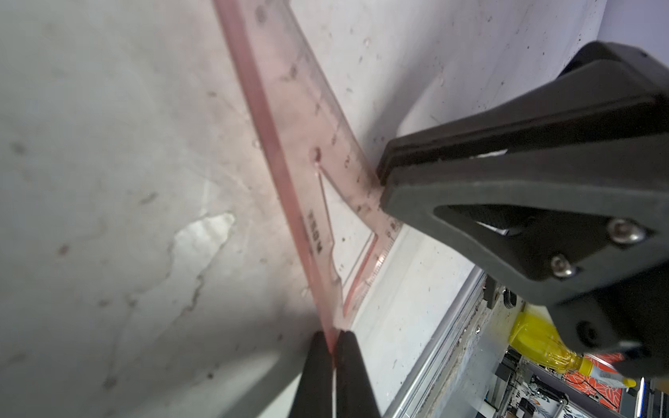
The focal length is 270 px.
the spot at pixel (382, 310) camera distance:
12.9 cm
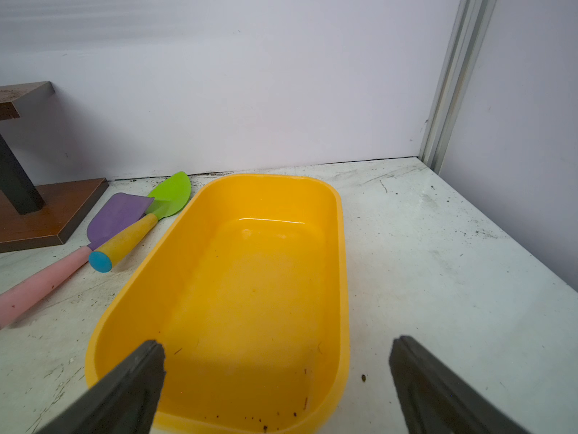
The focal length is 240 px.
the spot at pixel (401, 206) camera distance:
37.4 cm
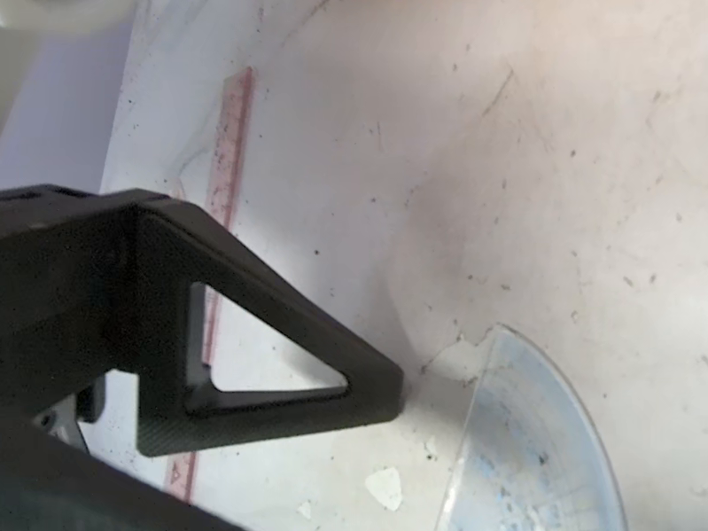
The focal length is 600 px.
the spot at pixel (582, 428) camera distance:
11.1 cm
